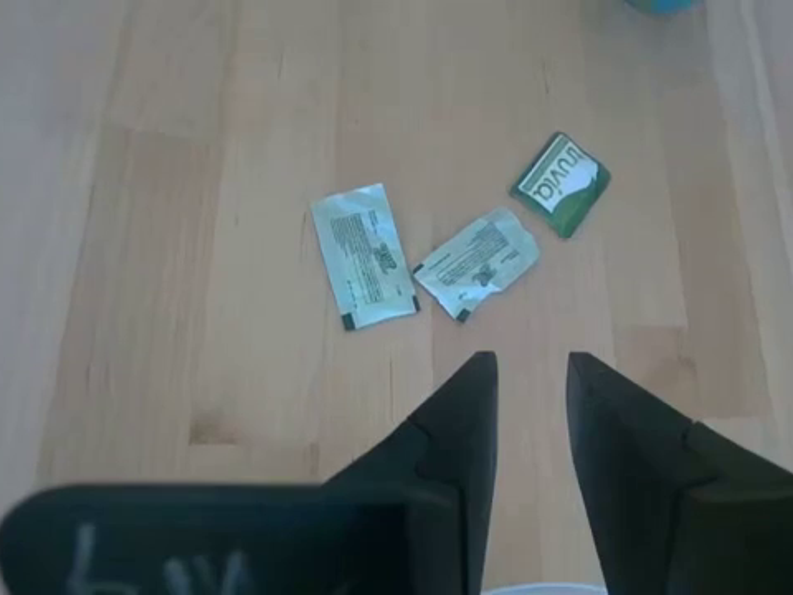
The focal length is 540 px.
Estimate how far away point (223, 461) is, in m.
0.202
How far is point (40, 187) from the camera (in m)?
0.208
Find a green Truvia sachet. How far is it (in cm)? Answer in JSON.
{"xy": [562, 184], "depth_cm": 28.3}
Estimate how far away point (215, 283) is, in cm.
21.8
